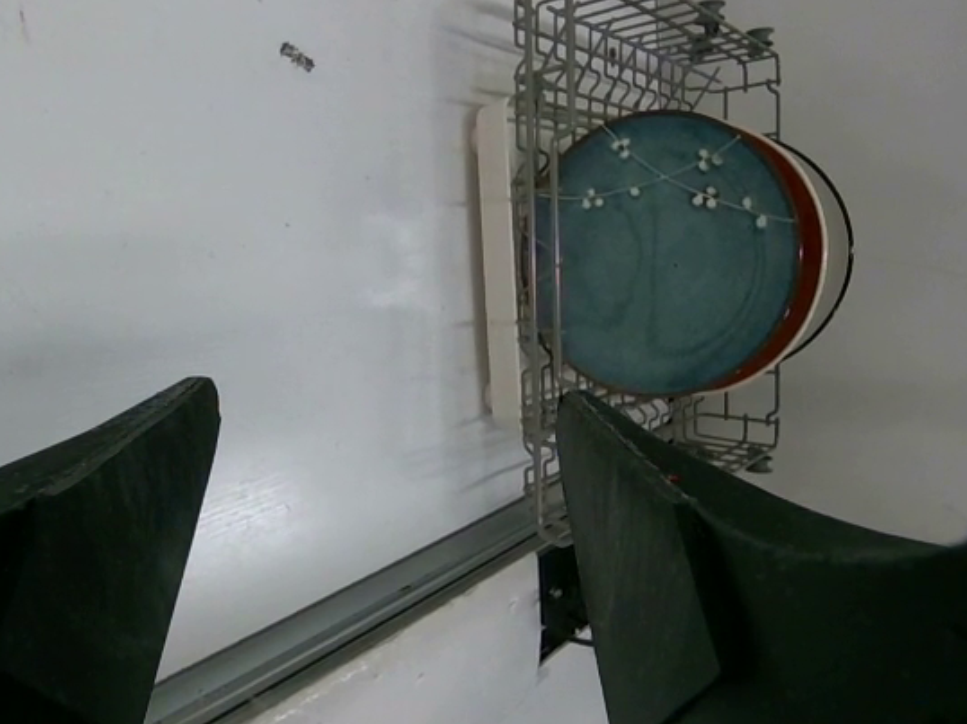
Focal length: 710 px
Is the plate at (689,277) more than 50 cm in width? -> no
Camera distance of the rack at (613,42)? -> about 70.3 cm
